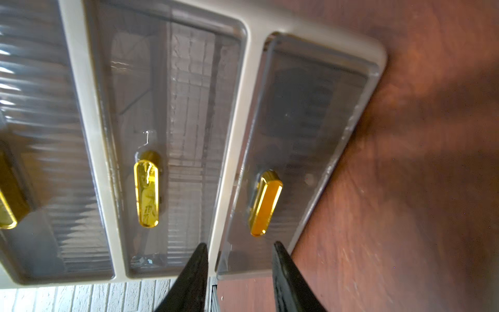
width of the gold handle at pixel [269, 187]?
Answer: The gold handle at pixel [269, 187] measures 0.014 meters across.
